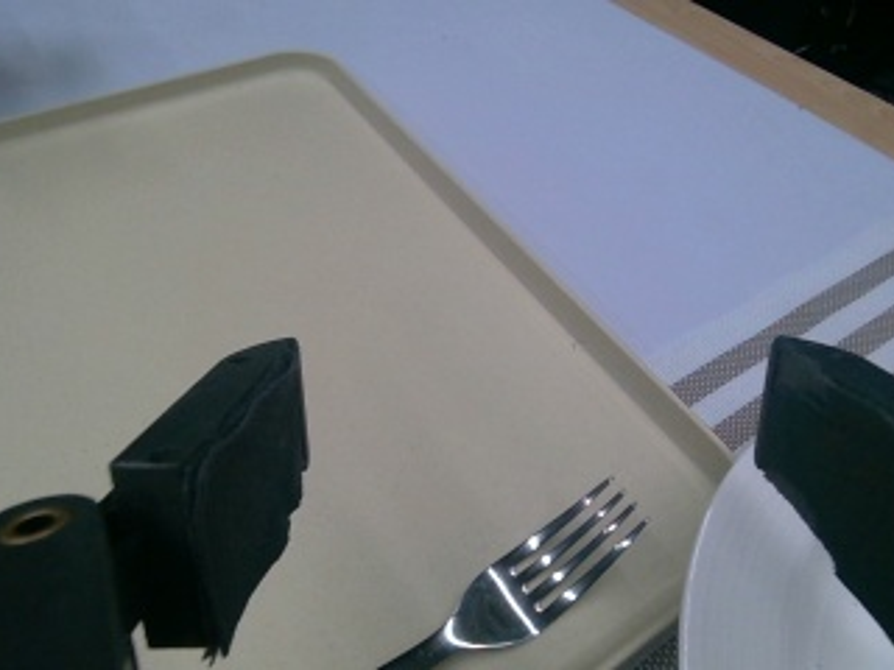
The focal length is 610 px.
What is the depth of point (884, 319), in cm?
26.8
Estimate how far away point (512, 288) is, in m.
0.27
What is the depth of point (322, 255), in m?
0.28
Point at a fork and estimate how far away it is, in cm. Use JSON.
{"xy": [521, 593], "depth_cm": 18.7}
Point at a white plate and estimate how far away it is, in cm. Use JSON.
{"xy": [772, 615], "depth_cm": 16.3}
